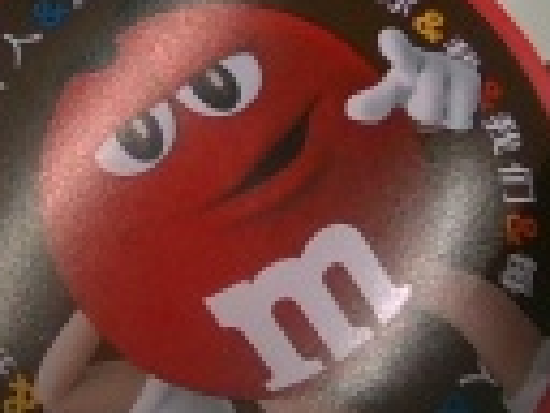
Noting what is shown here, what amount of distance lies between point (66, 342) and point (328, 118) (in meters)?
0.033

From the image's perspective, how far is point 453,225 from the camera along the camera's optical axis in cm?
9.1

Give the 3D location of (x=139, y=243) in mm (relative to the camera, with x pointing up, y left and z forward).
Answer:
(-3, 13, 87)

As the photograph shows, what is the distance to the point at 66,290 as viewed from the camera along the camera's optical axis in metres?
0.086

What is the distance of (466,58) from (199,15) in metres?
0.026

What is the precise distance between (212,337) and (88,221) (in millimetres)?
16

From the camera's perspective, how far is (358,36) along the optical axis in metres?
0.092

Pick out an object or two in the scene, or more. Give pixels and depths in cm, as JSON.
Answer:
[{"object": "red candy jar", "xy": [234, 230], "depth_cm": 8.9}]

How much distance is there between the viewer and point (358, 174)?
0.298 ft

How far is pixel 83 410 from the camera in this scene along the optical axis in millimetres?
84

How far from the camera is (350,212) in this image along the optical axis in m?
0.090

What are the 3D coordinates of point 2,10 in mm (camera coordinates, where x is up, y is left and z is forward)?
(19, 27, 87)

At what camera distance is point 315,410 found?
8.7 cm

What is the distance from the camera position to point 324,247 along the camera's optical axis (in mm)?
90
